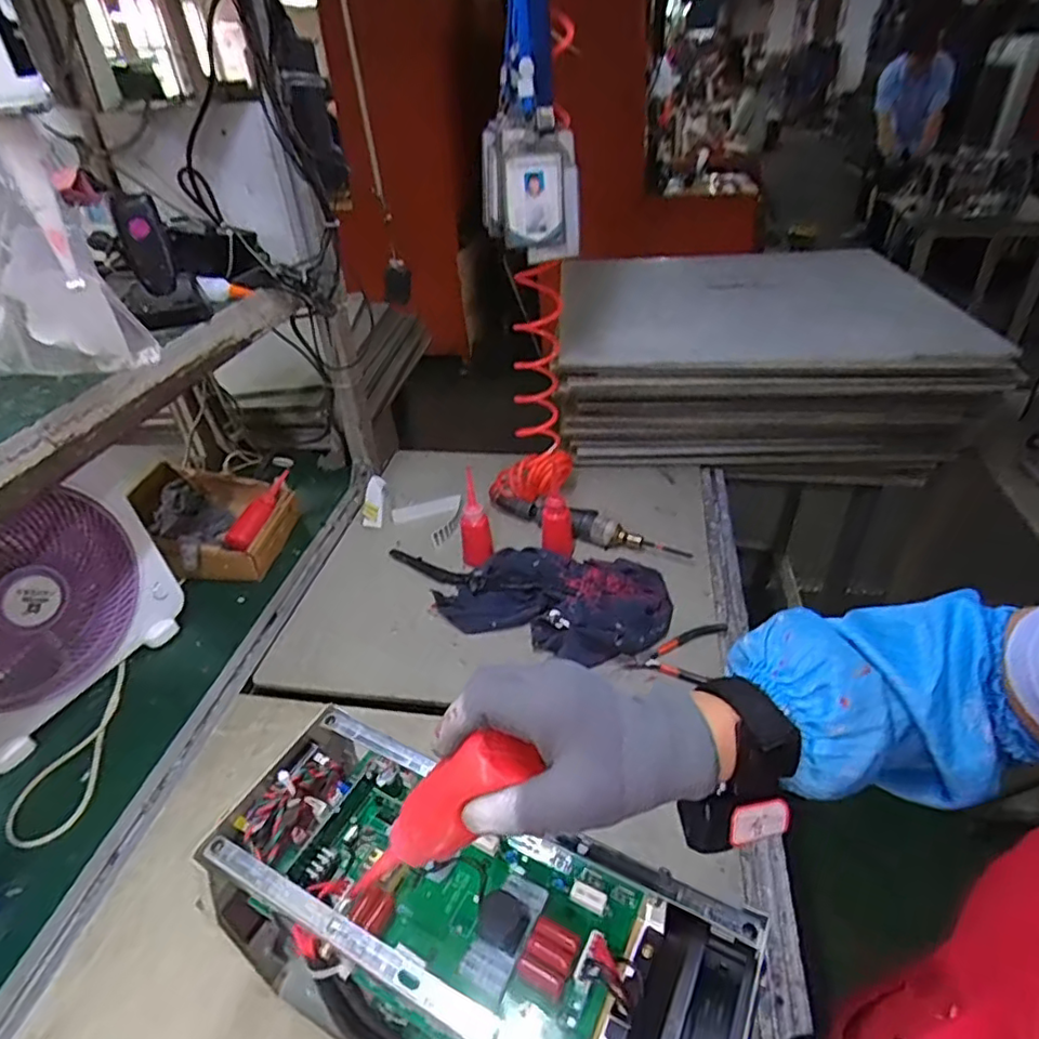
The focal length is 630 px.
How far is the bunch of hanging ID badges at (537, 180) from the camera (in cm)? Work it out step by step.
Edges: (527, 123), (530, 265)
Actual size ~ 18.0 cm
Apparent size = sqrt((530 - 527)**2 + (265 - 123)**2) = 142 px
Depth = focal length * actual size / apparent size = 630 * 18.0 / 142 = 79.9 cm
